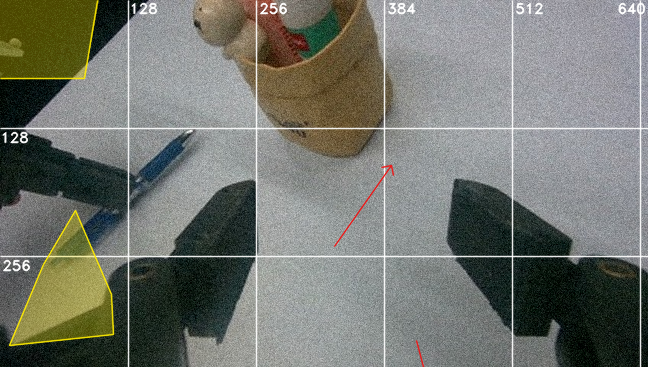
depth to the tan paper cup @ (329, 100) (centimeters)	16.6
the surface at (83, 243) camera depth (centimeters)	25.1
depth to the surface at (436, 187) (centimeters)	17.7
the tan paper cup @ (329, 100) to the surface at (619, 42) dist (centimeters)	15.9
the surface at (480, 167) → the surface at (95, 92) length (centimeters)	42.9
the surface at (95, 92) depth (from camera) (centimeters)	39.4
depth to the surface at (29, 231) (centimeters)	30.3
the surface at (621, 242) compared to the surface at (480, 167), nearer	surface at (621, 242)
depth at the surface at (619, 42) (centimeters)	17.7
